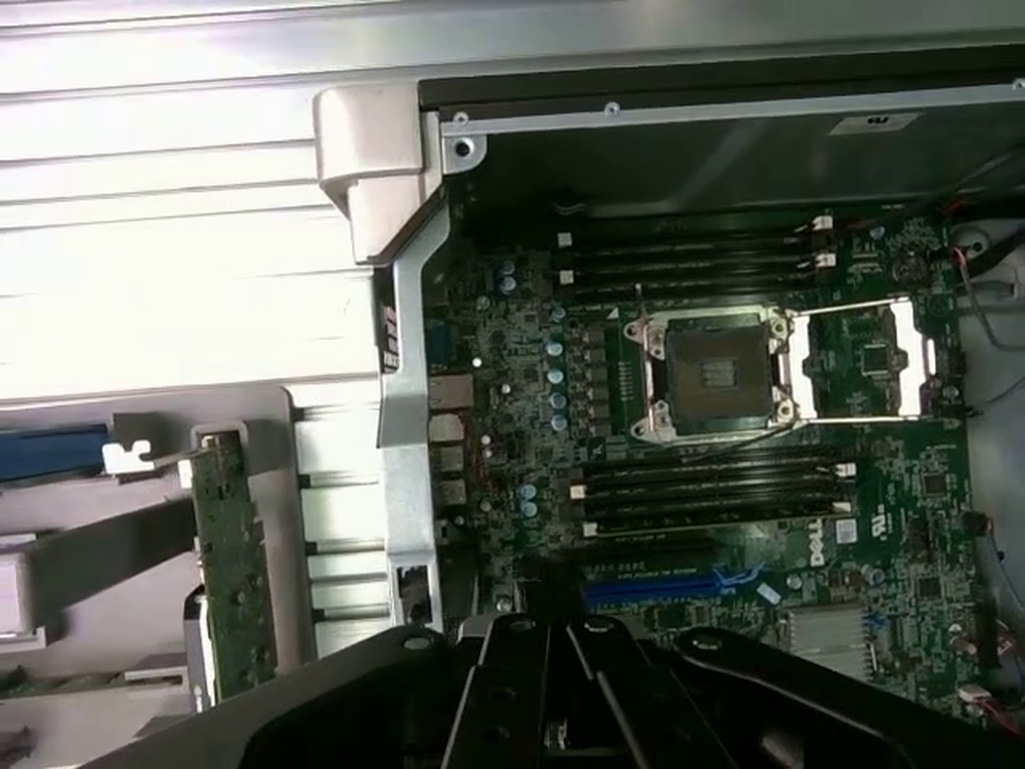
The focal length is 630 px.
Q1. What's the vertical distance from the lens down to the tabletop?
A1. Around 14.7 in.

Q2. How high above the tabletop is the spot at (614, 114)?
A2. Around 6.5 in.

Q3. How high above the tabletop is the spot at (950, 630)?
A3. Around 0.7 in.

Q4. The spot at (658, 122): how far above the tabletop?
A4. Around 6.4 in.

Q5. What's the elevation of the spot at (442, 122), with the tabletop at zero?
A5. Around 6.6 in.

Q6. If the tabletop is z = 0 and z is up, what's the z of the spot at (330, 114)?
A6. Around 6.6 in.

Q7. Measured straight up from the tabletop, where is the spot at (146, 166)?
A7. Around 0.0 in.

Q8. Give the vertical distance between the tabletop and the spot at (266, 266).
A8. Around 0.0 in.

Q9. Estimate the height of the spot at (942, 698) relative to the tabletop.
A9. Around 0.7 in.

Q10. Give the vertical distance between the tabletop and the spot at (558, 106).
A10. Around 6.6 in.

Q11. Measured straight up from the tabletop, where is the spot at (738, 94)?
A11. Around 6.5 in.

